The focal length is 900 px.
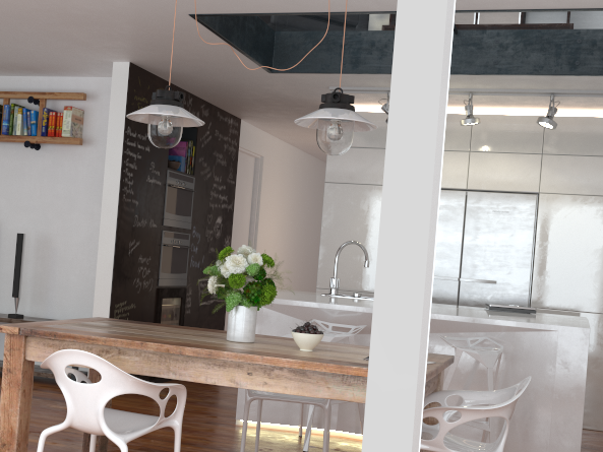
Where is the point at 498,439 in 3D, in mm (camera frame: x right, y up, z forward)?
(853, -926, 3932)

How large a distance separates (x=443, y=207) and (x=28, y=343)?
4.36m

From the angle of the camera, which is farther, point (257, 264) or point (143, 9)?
point (143, 9)

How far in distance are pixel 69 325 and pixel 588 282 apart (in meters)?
4.47

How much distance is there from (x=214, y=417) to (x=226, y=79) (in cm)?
265

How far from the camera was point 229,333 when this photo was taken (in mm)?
4071

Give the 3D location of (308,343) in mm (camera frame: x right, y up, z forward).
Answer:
(30, -511, 3897)

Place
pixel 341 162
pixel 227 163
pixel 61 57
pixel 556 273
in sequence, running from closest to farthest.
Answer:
pixel 61 57
pixel 556 273
pixel 341 162
pixel 227 163

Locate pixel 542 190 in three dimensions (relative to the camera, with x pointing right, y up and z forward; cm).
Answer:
(191, 28, 731)

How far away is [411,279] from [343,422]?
4379mm

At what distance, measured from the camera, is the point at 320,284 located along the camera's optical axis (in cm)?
775

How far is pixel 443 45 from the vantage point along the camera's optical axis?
1.58 metres

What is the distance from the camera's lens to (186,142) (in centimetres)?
786

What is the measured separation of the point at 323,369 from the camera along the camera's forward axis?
350cm

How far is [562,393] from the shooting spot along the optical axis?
17.5 feet

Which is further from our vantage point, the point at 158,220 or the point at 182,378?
the point at 158,220

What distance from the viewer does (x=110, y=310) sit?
21.7ft

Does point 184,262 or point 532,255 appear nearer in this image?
point 532,255

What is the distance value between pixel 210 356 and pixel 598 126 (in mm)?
4671

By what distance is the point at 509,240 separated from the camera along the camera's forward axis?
24.2 feet

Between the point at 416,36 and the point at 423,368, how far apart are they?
0.59m

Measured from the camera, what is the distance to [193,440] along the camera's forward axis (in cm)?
536

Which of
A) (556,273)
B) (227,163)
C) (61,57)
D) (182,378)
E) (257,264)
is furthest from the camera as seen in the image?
(227,163)
